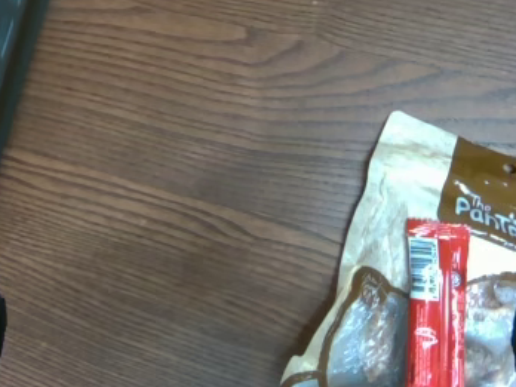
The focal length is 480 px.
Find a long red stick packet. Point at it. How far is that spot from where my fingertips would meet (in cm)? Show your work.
Where the fingertips would meet: at (247, 310), depth ≈ 9.5 cm
Long red stick packet: at (436, 239), depth ≈ 26.4 cm
Ahead = object depth - fingertip depth = 26.4 - 9.5 = 16.9 cm
Right of the fingertips ≈ 10.2 cm
Down from the fingertips ≈ 2.1 cm
Total distance = sqrt(ahead^2 + right^2 + down^2) = sqrt(16.9^2 + 10.2^2 + 2.1^2) = 19.9 cm
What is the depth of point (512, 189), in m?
0.281
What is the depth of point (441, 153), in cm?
29.5
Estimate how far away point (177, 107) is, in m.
0.334
